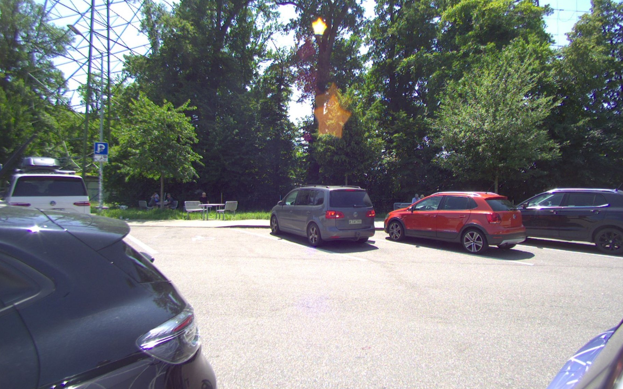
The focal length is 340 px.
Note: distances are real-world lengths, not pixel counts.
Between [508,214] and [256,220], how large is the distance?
9.88 m

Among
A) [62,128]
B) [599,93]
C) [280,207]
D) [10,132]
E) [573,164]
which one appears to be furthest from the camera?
[62,128]

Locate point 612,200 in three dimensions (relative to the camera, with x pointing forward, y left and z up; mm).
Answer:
(8640, -7522, -139)

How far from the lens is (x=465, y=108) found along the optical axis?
17573 mm

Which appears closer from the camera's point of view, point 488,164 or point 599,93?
point 488,164

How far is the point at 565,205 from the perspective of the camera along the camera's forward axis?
9268 millimetres

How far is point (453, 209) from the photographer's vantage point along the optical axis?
8905 mm

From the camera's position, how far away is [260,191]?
27814 mm

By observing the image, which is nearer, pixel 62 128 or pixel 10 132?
pixel 10 132

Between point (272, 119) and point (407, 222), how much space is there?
18.5m

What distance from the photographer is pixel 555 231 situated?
945 centimetres

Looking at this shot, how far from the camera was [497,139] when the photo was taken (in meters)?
16.9

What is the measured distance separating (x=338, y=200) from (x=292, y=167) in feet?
57.1

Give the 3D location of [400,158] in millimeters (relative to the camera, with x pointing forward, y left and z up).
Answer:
(26163, -6765, 2625)

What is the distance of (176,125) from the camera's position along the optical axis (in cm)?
1934

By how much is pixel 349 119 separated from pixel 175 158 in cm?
948

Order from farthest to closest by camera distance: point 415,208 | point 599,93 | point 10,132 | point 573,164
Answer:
point 10,132 → point 599,93 → point 573,164 → point 415,208

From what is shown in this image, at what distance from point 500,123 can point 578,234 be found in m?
8.39

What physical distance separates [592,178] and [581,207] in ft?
47.7

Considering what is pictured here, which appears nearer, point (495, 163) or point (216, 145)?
point (495, 163)

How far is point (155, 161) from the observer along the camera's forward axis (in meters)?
17.5

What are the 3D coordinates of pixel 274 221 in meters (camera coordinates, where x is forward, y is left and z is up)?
(11.54, 1.25, -0.87)

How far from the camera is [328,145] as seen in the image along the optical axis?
18.3m
